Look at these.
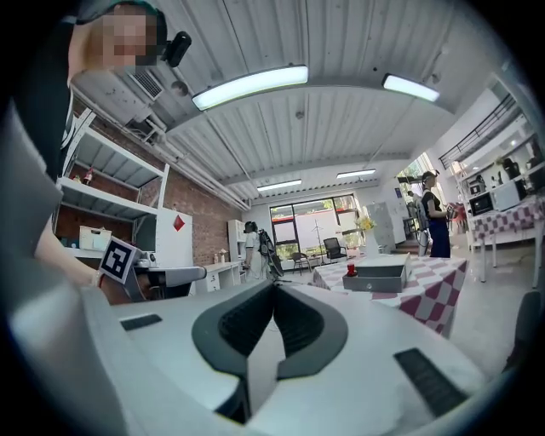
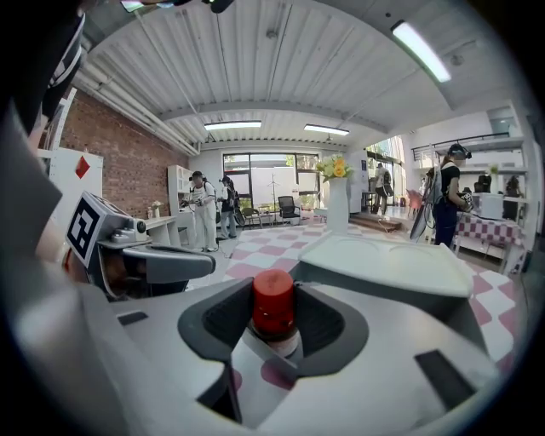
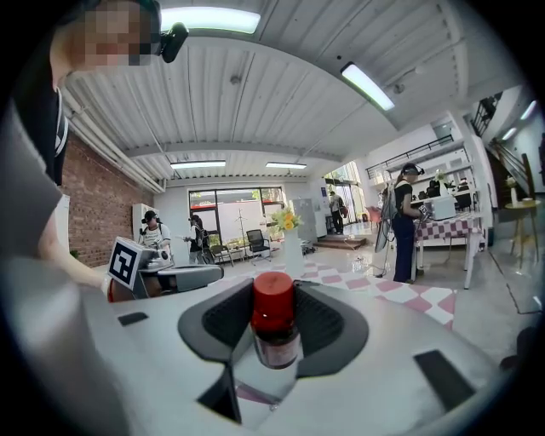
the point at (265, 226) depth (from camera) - 454 cm
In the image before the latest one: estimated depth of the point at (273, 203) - 437 cm
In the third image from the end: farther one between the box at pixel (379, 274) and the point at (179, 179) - the point at (179, 179)
